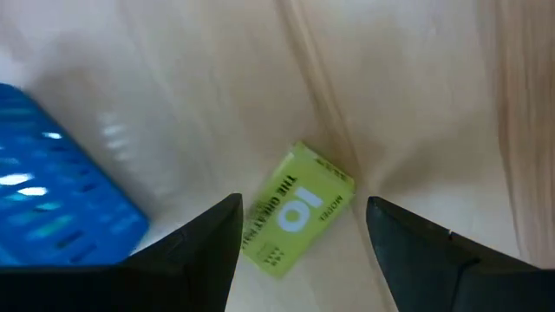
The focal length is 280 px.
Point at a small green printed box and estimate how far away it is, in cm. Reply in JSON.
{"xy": [305, 195], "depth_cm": 11.4}
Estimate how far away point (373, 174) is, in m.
0.138
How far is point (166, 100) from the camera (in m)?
0.153
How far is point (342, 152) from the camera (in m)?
0.139
